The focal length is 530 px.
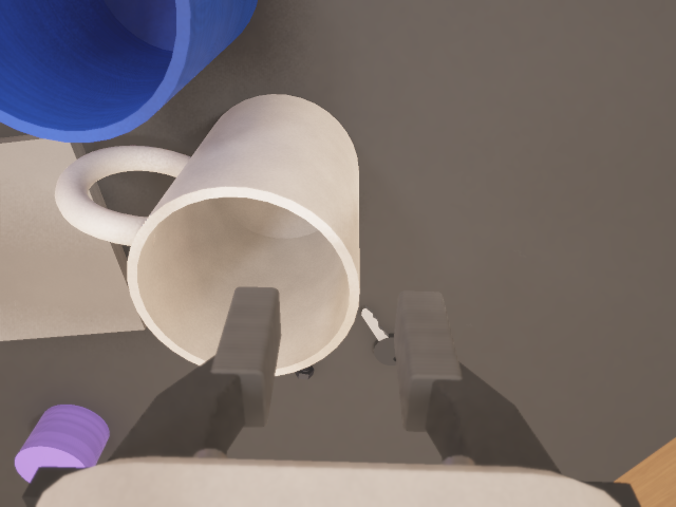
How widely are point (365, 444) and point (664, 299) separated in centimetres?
19.0

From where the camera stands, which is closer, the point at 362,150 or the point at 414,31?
the point at 414,31

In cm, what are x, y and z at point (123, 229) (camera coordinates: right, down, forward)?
(-6.7, -0.7, 16.6)

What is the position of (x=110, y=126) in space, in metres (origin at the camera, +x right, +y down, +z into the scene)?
(-0.055, -0.031, 0.129)

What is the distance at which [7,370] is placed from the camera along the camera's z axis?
0.312 m

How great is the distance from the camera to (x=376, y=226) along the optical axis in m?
0.254

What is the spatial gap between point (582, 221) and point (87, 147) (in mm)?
230

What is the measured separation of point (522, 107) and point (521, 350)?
0.445 feet

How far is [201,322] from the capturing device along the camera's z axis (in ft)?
0.620

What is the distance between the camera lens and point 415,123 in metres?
0.227

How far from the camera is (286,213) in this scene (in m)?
0.248

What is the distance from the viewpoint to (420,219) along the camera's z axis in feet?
0.825

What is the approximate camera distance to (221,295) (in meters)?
0.206

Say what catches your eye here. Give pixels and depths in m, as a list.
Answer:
- tile (53, 254): 0.258 m
- mug (239, 232): 0.246 m
- key (382, 340): 0.287 m
- cylinder (63, 440): 0.305 m

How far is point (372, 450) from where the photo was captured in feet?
1.114

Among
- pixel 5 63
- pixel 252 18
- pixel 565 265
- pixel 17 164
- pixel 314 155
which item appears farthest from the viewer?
pixel 565 265

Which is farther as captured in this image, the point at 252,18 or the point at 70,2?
the point at 252,18
